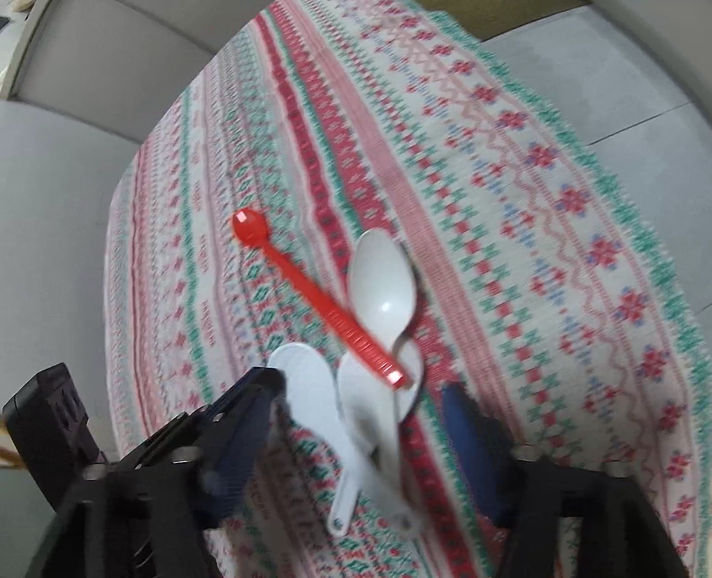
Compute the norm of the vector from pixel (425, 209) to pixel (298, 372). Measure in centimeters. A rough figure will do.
12 cm
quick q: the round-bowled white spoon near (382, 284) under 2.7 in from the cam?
No
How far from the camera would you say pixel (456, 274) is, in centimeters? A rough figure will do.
15 cm
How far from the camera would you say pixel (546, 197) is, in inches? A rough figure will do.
5 in
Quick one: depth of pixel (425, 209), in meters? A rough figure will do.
0.17 m
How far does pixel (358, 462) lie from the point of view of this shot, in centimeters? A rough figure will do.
16 cm
